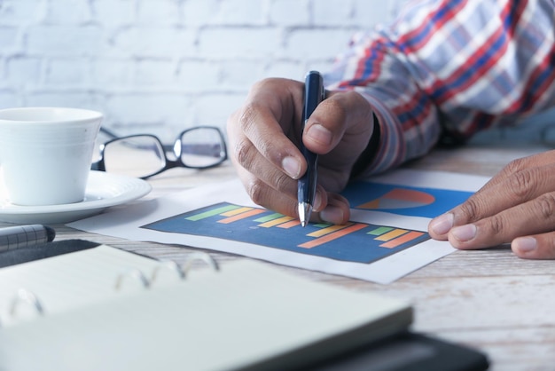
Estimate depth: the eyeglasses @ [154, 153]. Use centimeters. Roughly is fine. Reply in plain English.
Seen from the camera, the eyeglasses @ [154, 153] lies at a depth of 115 cm.
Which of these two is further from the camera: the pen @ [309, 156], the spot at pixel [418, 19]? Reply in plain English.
Of the pair the pen @ [309, 156] and the spot at pixel [418, 19], the one farther out is the spot at pixel [418, 19].
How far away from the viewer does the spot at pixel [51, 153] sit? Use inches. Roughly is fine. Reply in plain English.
Measured from the camera, the spot at pixel [51, 153] is 33 in away.
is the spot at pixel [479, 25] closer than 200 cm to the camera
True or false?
True
